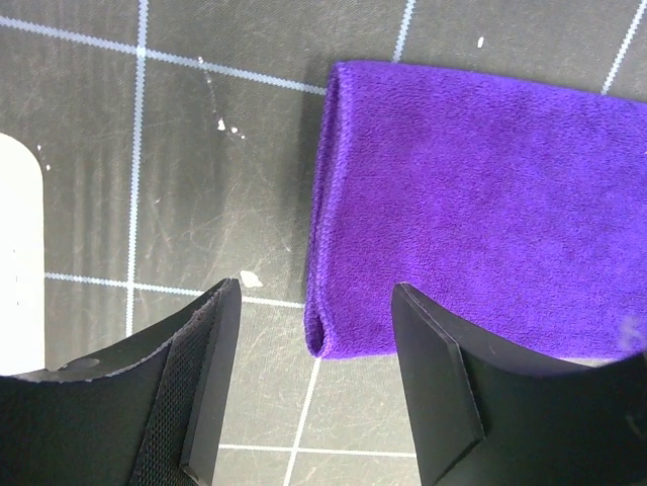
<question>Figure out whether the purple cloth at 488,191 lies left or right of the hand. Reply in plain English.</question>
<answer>The side of the gripper that the purple cloth at 488,191 is on is the right.</answer>
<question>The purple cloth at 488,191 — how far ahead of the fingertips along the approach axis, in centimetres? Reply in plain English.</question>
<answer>The along-axis distance from the fingertips to the purple cloth at 488,191 works out to 5.7 centimetres.</answer>
